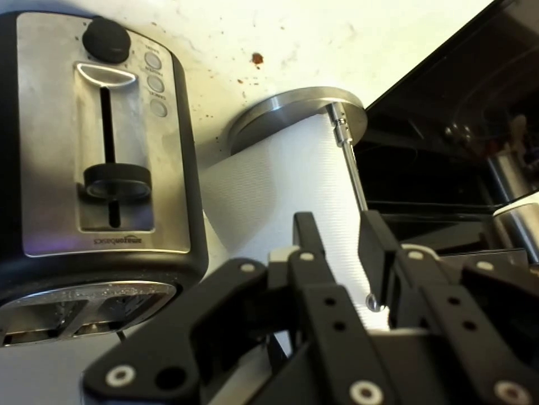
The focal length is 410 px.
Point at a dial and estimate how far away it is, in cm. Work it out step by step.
Pixel: (106, 40)
Edge pixels: (100, 60), (113, 21)
Apparent size = sqrt((113 - 100)**2 + (60 - 21)**2) = 41 px
True size ~ 2.7 cm
Depth = focal length * true size / apparent size = 410 * 2.7 / 41 = 27.0 cm
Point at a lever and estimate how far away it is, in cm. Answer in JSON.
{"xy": [118, 181], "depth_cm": 21.9}
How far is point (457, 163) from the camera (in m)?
1.077
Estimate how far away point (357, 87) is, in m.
0.440
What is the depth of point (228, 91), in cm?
40.1
